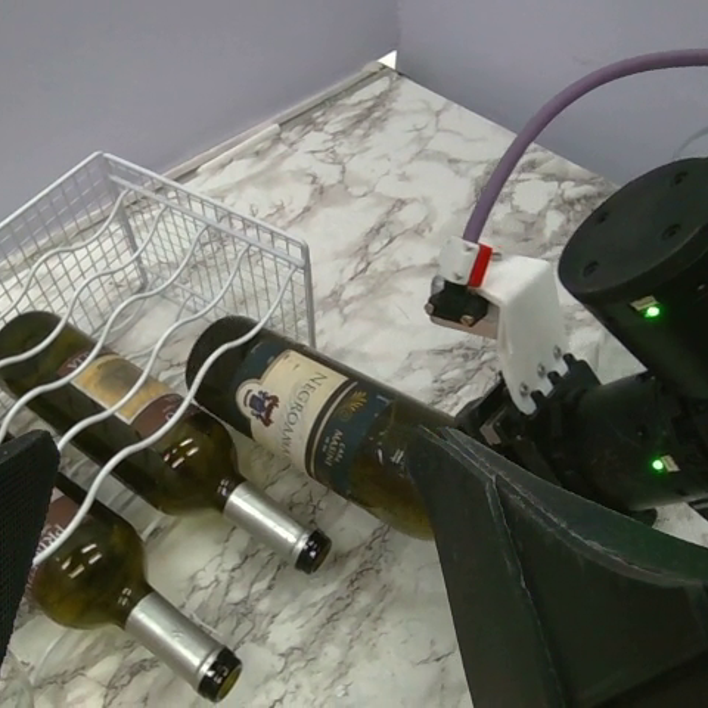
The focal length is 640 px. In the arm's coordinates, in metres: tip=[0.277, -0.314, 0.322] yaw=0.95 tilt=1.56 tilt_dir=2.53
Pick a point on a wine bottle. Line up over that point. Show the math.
Wine bottle: at (325, 416)
Going straight down, the gripper lands: below the image
Gap right in the image ≈ 0.028 m
Gap up in the image ≈ 0.132 m
Image right, in the arm's axes = (cos(yaw), sin(yaw)) = (cos(0.95), sin(0.95)) = (0.582, 0.813)
Image up, in the arm's axes = (-sin(yaw), cos(yaw)) = (-0.813, 0.582)
Move = gap right × image right + gap up × image up = 0.028 × (0.582, 0.813) + 0.132 × (-0.813, 0.582) = (-0.091, 0.100) m
Goal = tip + move = (0.277, -0.314) + (-0.091, 0.100) = (0.186, -0.214) m
Distance to move = √((-0.091)² + 0.100²) = 0.135 m
Lined up to begin with (within 0.02 m)? 0.135 ≥ 0.02, so no
